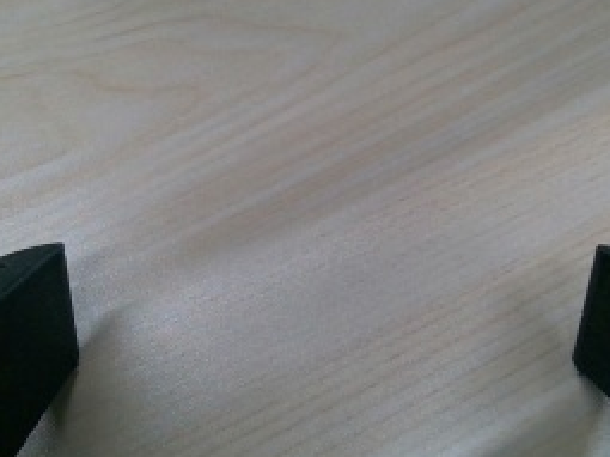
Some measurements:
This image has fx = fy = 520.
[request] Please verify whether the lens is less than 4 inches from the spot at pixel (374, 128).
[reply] Nope.
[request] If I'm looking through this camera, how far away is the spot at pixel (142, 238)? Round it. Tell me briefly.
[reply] Estimated at 6 inches.
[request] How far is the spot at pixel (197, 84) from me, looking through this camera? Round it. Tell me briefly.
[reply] I'd estimate 7 inches.
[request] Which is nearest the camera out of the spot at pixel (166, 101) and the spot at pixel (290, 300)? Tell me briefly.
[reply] It's the spot at pixel (290, 300).
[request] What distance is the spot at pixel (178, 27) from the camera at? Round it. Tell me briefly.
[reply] It's roughly 7 inches from the lens.
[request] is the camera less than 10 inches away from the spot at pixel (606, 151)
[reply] Yep.
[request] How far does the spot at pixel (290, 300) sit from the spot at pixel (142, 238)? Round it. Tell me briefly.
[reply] Around 2 inches.
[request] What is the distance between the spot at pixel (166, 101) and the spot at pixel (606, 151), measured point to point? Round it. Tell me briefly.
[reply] It comes to 6 inches.
